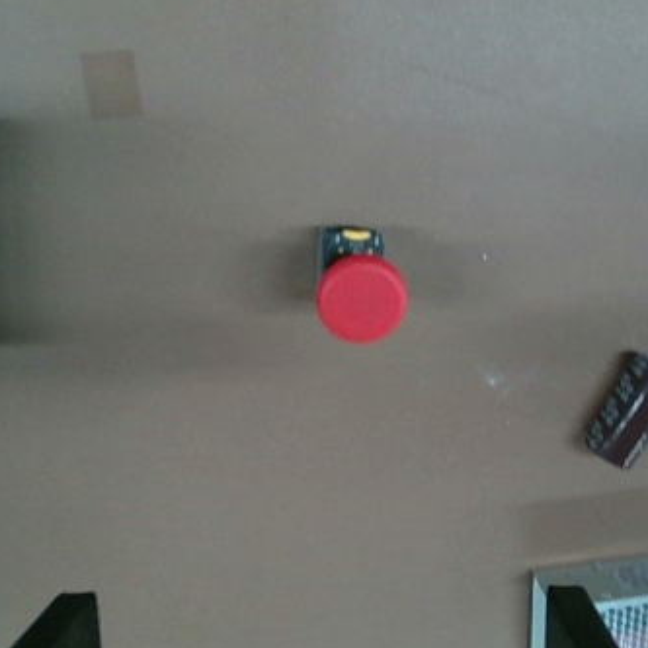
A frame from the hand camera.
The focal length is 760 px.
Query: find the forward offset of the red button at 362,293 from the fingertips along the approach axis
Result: 15.7 cm
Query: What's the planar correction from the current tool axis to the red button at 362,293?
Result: right 0.5 cm and up 6.0 cm
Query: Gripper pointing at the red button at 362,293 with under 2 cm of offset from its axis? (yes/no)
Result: no
